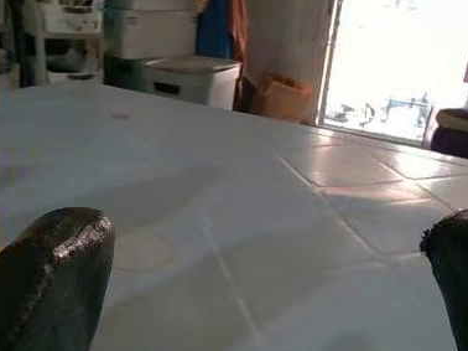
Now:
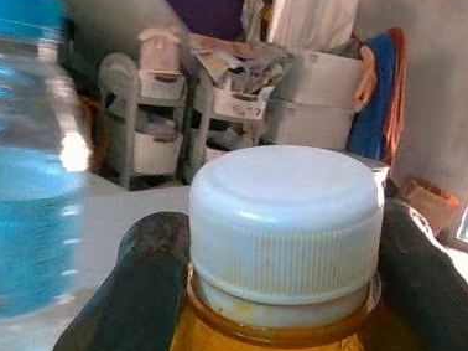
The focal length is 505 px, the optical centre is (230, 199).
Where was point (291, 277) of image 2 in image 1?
out of view
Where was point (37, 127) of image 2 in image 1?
out of view
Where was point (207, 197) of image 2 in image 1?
moved
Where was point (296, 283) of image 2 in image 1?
out of view
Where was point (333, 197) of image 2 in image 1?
out of view
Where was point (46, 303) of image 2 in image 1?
out of view
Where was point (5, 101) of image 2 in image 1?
out of view
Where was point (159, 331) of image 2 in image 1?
on the gripper
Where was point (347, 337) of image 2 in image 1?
out of view
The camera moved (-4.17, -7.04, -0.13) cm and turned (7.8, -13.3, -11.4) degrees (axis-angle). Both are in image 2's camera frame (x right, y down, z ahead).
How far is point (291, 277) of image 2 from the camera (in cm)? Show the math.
Match in image 1: out of view, so can't triangulate
Estimated depth ≈ 6.0 cm
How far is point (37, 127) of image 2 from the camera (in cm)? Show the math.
Match in image 1: out of view, so can't triangulate
Estimated depth ≈ 19.2 cm
